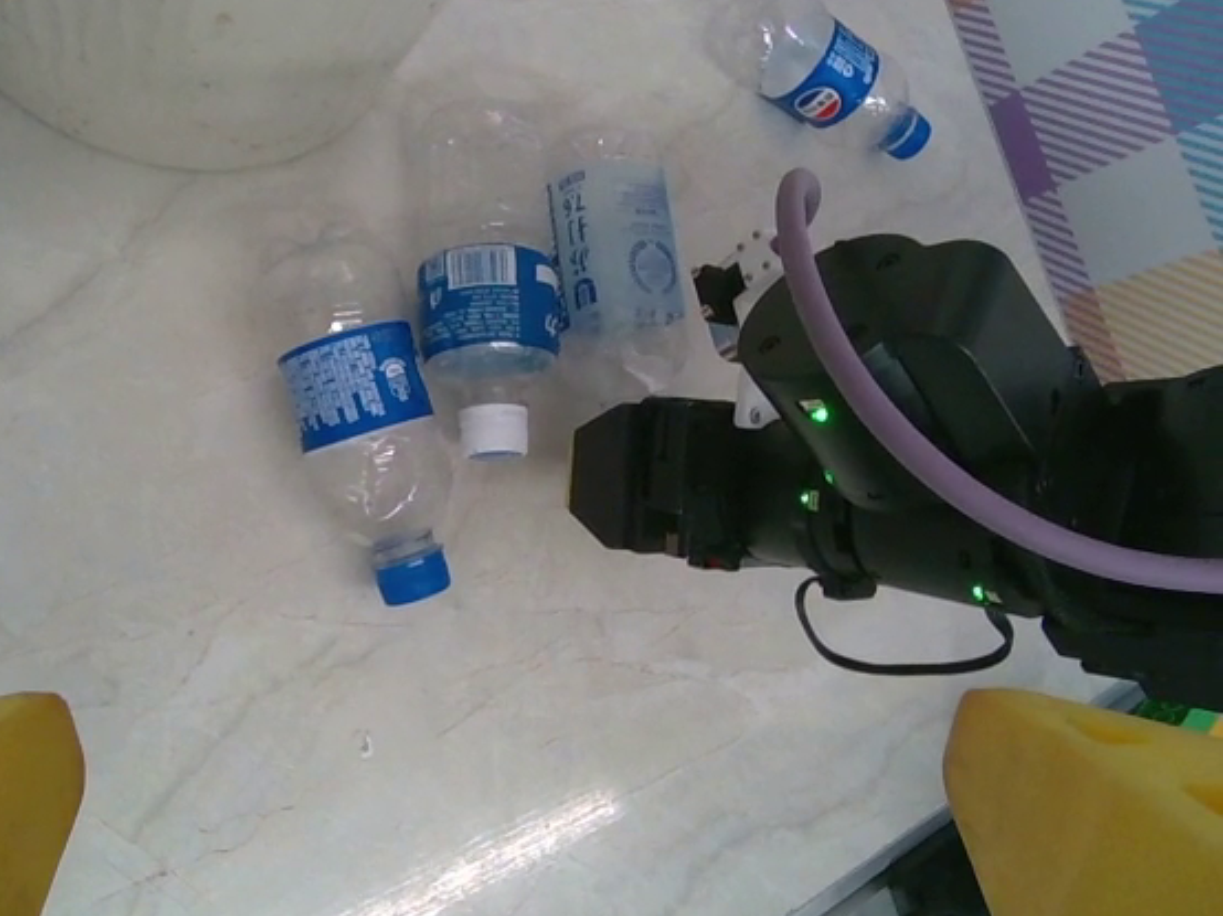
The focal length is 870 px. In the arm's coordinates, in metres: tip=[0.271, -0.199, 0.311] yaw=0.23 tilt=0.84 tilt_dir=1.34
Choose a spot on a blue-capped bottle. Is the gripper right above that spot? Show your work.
Blue-capped bottle: pixel (371, 442)
Where the gripper would land: (183, 681)
Error right in the picture ≈ 0.057 m
Error up in the picture ≈ 0.090 m
Picture right, in the arm's axes = (cos(yaw), sin(yaw)) = (cos(0.23), sin(0.23)) = (0.974, 0.228)
Picture up, in the arm's axes = (-sin(yaw), cos(yaw)) = (-0.228, 0.974)
Move = error right × picture right + error up × picture up = 0.057 × (0.974, 0.228) + 0.090 × (-0.228, 0.974) = (0.035, 0.101) m
Target = tip + move = (0.271, -0.199) + (0.035, 0.101) = (0.306, -0.098) m
Distance to move = √(0.035² + 0.101²) = 0.107 m
Lined up (within 0.02 m)? 0.107 ≥ 0.02, so no
